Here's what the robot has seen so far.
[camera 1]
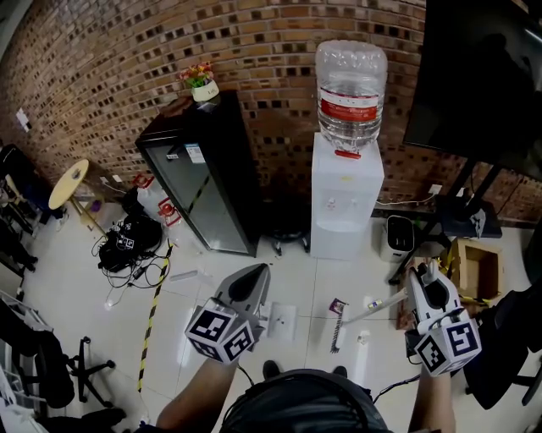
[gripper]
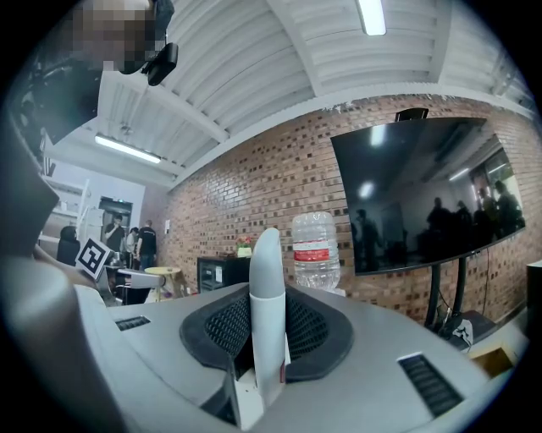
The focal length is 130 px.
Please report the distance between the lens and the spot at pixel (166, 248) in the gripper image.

2.49 m.

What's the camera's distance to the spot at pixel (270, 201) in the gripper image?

1.25 m.

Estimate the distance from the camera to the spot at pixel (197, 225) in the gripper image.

1.87 m.

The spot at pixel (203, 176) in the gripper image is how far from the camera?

2.07 m.

